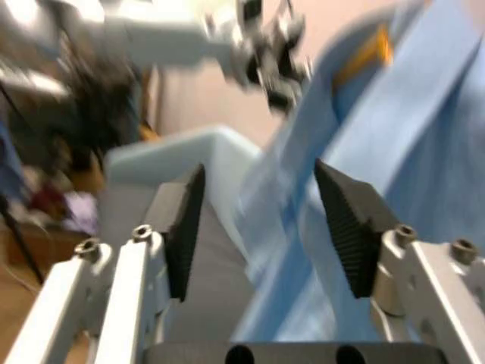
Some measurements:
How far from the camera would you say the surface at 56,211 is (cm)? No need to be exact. about 139 cm
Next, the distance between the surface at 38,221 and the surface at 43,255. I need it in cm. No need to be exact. about 14 cm
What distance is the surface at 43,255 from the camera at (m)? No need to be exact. about 1.28 m
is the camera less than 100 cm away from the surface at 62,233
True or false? false
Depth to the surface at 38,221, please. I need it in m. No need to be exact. about 1.31 m
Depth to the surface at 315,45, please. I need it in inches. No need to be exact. about 38 in
